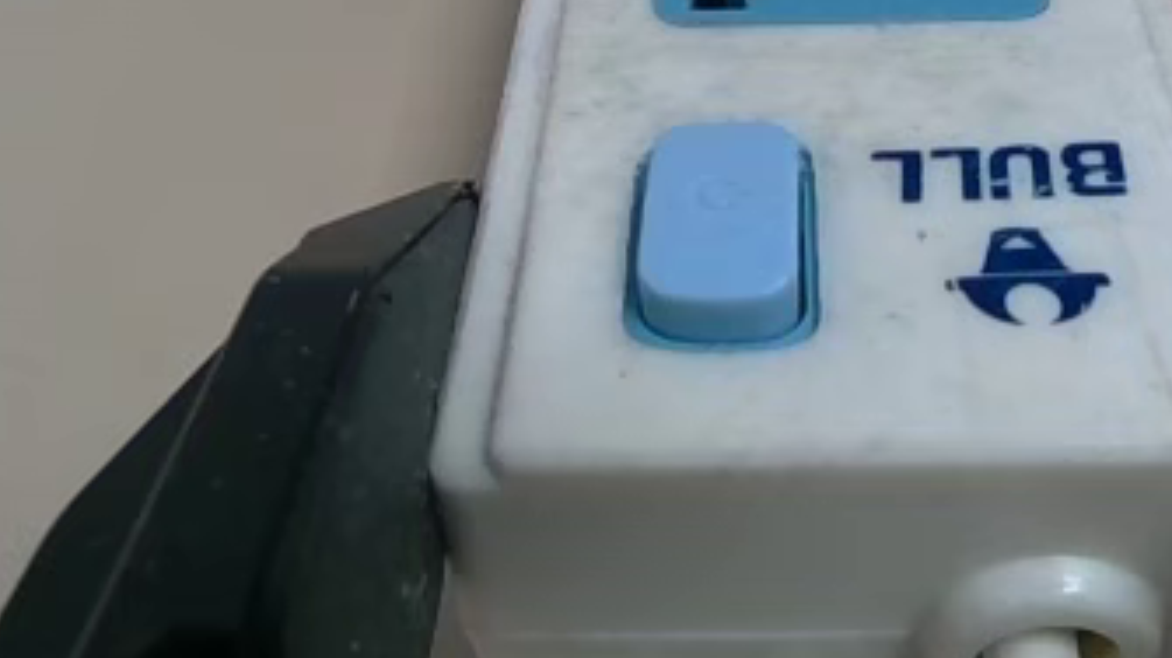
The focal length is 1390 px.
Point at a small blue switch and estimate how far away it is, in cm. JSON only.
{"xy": [722, 187], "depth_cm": 9.3}
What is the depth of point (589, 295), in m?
0.091
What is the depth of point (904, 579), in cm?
8.9
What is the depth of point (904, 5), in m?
0.113
